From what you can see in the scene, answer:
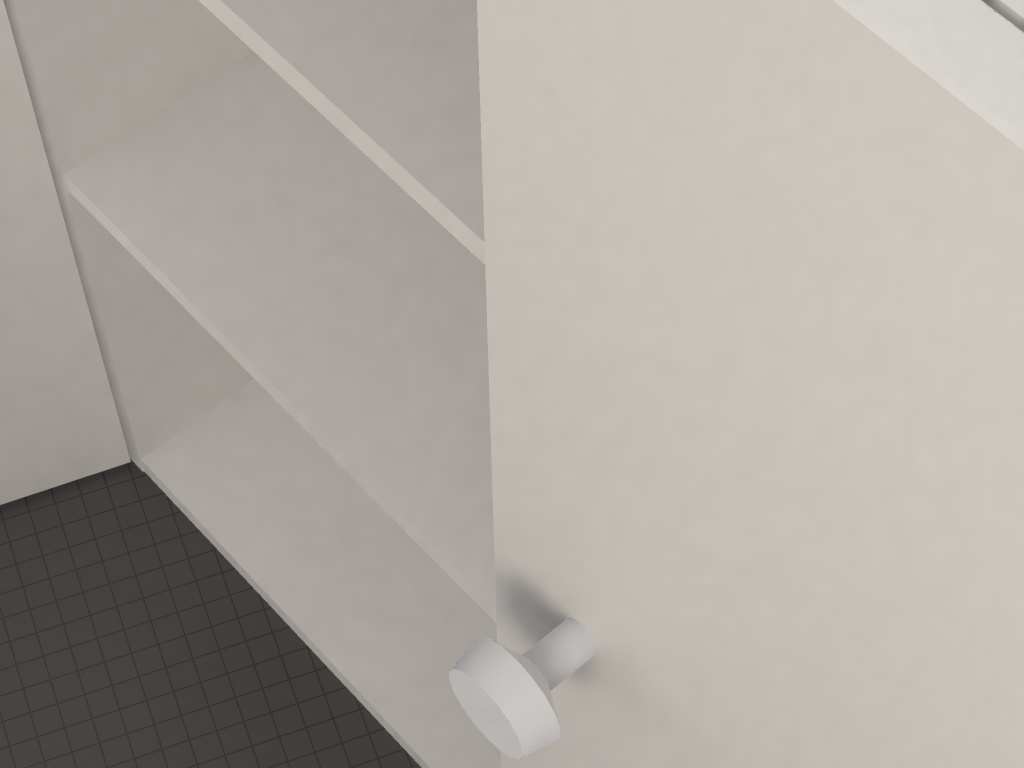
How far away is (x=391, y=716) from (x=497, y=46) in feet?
1.364

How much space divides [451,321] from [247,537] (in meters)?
0.176

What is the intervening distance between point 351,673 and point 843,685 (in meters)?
0.368

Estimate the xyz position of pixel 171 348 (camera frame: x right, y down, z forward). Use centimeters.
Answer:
(-11.1, -1.2, 79.3)

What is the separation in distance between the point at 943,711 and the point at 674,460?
65mm

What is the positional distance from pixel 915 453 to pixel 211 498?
19.04 inches

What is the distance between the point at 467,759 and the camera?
2.511 feet

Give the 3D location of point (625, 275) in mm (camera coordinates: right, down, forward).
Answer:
(19, -18, 404)

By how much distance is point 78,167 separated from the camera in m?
0.693

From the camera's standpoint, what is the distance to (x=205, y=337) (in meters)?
0.803

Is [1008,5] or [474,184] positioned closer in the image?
[1008,5]

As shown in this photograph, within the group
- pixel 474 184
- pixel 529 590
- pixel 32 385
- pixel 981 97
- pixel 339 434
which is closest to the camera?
pixel 981 97

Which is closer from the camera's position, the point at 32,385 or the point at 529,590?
the point at 529,590

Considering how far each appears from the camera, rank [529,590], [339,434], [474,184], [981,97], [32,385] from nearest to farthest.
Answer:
[981,97] → [474,184] → [529,590] → [339,434] → [32,385]

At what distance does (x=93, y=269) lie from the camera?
0.733 meters

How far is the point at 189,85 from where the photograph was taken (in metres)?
0.706

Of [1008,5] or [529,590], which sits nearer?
[1008,5]

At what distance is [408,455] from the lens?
641 millimetres

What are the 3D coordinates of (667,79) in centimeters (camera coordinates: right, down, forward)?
(2.3, -4.4, 35.4)

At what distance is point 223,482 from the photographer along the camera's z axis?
820 millimetres

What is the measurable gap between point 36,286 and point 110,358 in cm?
4.8

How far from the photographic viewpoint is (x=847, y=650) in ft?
1.388

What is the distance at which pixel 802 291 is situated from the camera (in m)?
0.360
